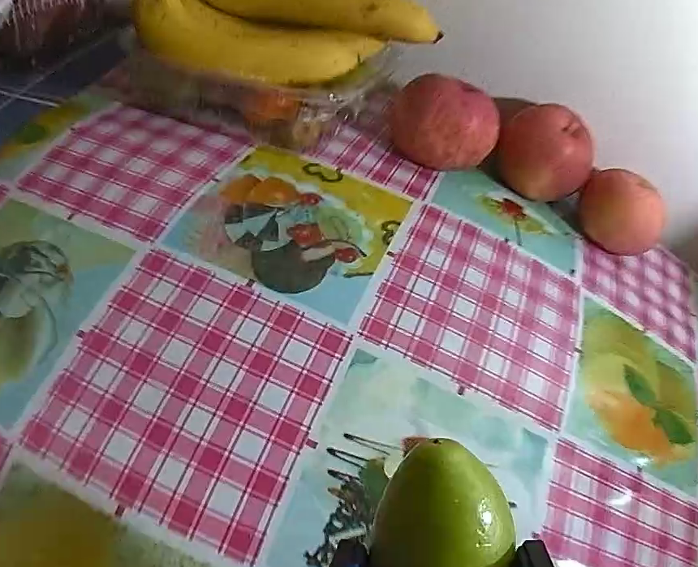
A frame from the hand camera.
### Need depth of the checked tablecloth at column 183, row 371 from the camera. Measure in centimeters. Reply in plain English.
The image puts the checked tablecloth at column 183, row 371 at a depth of 22.3 cm.

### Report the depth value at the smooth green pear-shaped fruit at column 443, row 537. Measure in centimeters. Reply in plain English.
The distance from the camera to the smooth green pear-shaped fruit at column 443, row 537 is 8.9 cm.

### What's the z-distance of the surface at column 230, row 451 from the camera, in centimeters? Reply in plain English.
The surface at column 230, row 451 sits 20.4 cm from the camera.

